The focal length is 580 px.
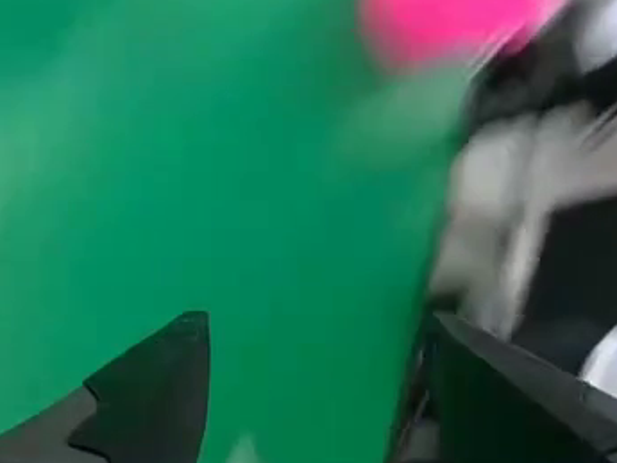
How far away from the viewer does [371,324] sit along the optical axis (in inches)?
19.96

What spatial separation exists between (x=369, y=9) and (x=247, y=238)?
0.928 feet

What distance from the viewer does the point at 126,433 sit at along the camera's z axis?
62mm

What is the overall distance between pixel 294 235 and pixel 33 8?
0.782 ft

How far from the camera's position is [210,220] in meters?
0.404

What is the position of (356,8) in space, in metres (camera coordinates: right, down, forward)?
(0.045, -0.212, 0.556)

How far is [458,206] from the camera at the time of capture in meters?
0.633

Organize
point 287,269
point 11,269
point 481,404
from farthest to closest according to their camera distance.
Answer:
point 287,269
point 11,269
point 481,404

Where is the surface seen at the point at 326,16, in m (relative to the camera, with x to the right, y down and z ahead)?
(0.015, -0.193, 0.524)

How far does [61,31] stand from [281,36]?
19.0 cm

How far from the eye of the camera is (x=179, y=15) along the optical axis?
41.0 cm

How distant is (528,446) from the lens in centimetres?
7.2

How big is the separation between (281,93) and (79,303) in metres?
0.236

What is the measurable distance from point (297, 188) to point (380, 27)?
21.0cm

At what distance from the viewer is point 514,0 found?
0.553 meters

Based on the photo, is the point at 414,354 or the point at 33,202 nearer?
the point at 33,202

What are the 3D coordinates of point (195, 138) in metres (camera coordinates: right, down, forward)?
(-0.080, -0.065, 0.405)

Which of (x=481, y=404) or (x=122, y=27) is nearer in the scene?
(x=481, y=404)

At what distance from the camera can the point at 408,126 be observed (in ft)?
1.931

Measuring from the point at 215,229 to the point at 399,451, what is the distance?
10.19 inches

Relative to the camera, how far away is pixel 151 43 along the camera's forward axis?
1.279 ft

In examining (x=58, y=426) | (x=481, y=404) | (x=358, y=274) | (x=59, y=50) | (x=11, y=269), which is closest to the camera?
(x=58, y=426)

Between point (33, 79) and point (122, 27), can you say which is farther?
point (122, 27)
